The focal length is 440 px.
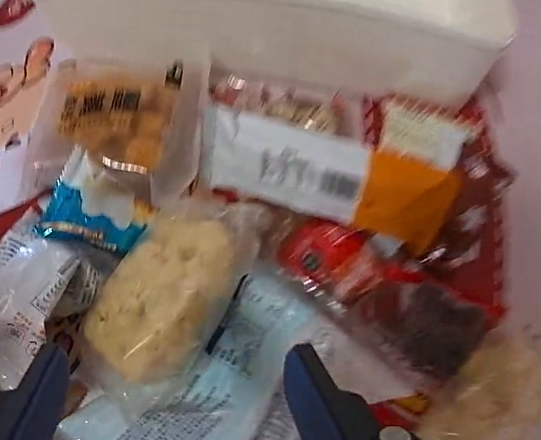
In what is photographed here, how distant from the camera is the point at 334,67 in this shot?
0.833 ft

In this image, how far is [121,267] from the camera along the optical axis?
0.660 ft

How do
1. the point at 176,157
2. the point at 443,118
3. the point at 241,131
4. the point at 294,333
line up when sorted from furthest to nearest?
the point at 443,118 > the point at 176,157 > the point at 241,131 > the point at 294,333

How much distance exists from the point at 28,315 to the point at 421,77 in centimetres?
24.9

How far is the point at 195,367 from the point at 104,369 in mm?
44

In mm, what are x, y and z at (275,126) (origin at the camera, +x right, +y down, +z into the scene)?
(3, -44, 205)

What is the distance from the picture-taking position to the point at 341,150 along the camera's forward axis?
200mm

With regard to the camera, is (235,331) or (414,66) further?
(414,66)

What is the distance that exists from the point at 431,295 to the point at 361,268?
40 mm

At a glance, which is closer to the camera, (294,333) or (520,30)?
(294,333)

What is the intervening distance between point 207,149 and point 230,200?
0.034 meters

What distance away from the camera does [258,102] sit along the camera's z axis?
0.916 feet

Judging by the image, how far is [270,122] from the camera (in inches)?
8.10

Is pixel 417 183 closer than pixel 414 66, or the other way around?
pixel 417 183

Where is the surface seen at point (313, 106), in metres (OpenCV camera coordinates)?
(0.026, -0.064, 0.243)

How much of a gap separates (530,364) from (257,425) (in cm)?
14.5

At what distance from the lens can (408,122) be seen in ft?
0.837

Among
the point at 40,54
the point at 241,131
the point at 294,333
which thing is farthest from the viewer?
the point at 40,54

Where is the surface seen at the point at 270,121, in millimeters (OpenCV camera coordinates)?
(1, -48, 206)

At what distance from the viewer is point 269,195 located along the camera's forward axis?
0.710 feet

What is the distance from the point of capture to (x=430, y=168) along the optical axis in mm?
195

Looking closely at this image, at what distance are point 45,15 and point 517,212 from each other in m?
0.340

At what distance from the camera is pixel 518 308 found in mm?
227
